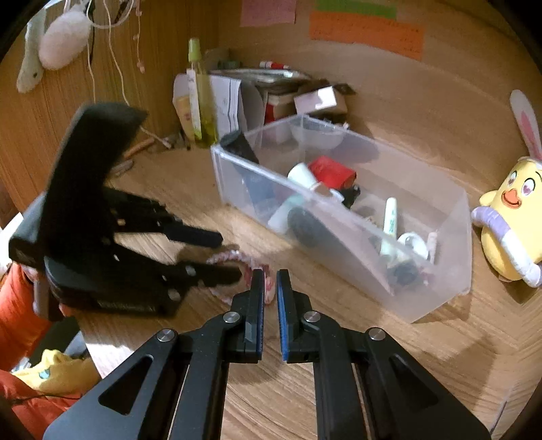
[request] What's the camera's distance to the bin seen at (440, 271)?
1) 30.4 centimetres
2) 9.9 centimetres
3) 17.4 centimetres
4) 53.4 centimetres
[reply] 2
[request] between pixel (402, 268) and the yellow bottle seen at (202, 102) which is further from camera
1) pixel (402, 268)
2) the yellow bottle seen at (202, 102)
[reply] 2
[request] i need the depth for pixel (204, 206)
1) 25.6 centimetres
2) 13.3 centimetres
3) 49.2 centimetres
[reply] 1
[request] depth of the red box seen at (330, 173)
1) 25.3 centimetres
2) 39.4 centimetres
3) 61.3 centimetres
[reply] 1
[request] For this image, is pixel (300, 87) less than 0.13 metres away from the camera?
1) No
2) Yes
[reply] 1
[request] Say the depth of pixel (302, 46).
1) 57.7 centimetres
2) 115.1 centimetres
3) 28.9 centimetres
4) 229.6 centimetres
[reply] 3
